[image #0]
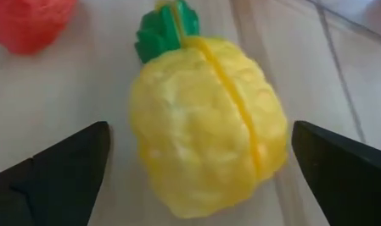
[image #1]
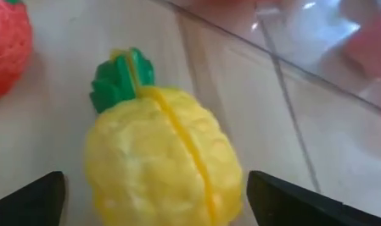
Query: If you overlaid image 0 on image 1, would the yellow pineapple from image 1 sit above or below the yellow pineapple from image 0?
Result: below
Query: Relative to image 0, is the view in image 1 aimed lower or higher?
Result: higher
